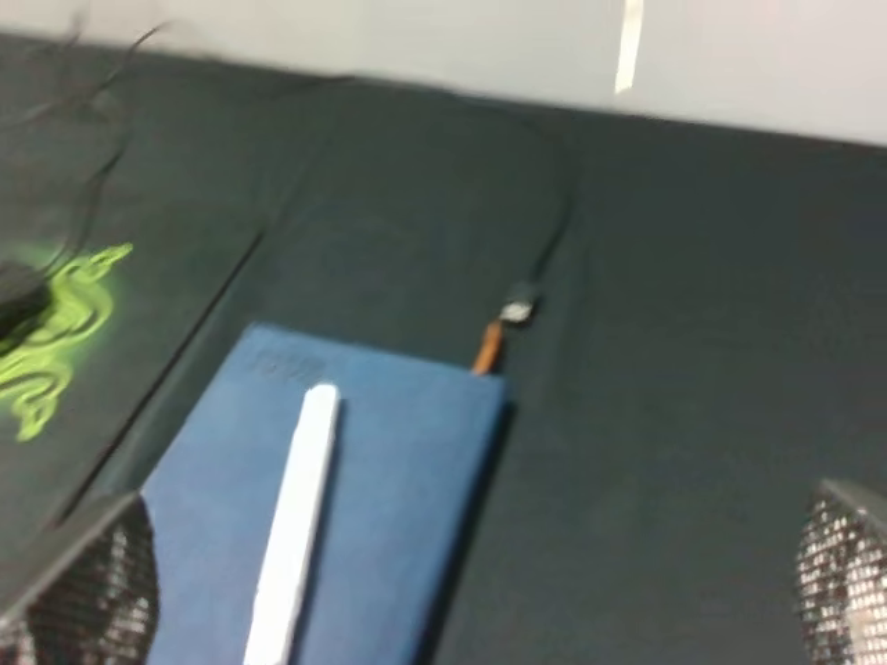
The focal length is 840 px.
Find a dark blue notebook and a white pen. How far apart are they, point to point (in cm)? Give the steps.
Dark blue notebook: at (417, 421), depth ≈ 43.7 cm
White pen: at (275, 608), depth ≈ 36.1 cm
Offset across the image ≈ 9.2 cm
Depth offset = 43.7 − 36.1 = 7.6 cm
Total distance = √(offset across the image² + depth offset²) = √(9.2² + 7.6²) = 11.9 cm
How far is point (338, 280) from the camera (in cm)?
54.2
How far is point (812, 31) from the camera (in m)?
0.563
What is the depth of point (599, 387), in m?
0.471
